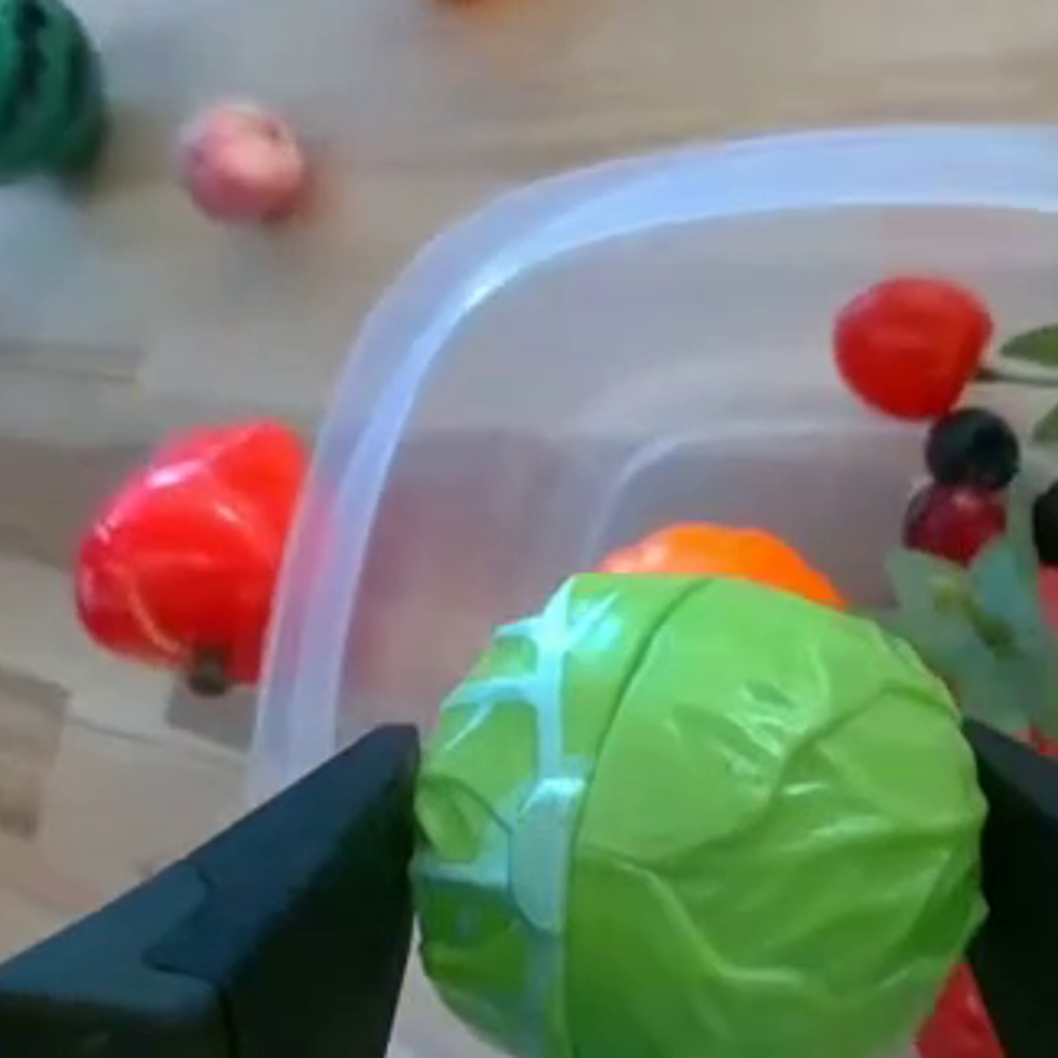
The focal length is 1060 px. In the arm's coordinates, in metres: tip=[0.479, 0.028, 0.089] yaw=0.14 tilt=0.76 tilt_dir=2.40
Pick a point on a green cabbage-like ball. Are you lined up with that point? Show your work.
Green cabbage-like ball: pixel (704, 799)
Going straight down, the gripper lands at: (693, 774)
Error right in the picture ≈ 0.013 m
Error up in the picture ≈ -0.003 m
Picture right, in the arm's axes = (cos(yaw), sin(yaw)) = (cos(0.14), sin(0.14)) = (0.990, 0.140)
Picture up, in the arm's axes = (-sin(yaw), cos(yaw)) = (-0.140, 0.990)
Move = error right · picture right + error up · picture up = 0.013 · (0.990, 0.140) + (-0.003) · (-0.140, 0.990) = (0.013, -0.001) m
Goal = tip + move = (0.479, 0.028) + (0.013, -0.001) = (0.492, 0.027) m
Distance to move = √(0.013² + (-0.001)²) = 0.013 m
Lined up (within 0.02 m)? 0.013 < 0.02, so yes
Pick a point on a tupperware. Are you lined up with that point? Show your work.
Tupperware: pixel (594, 395)
Going straight down, the gripper lands at: (693, 774)
Error right in the picture ≈ -0.065 m
Error up in the picture ≈ 0.085 m
Picture right, in the arm's axes = (cos(yaw), sin(yaw)) = (cos(0.14), sin(0.14)) = (0.990, 0.140)
Picture up, in the arm's axes = (-sin(yaw), cos(yaw)) = (-0.140, 0.990)
Move = error right · picture right + error up · picture up = -0.065 · (0.990, 0.140) + 0.085 · (-0.140, 0.990) = (-0.076, 0.075) m
Goal = tip + move = (0.479, 0.028) + (-0.076, 0.075) = (0.403, 0.103) m
Distance to move = √((-0.076)² + 0.075²) = 0.107 m
Lined up (within 0.02 m)? 0.107 ≥ 0.02, so no
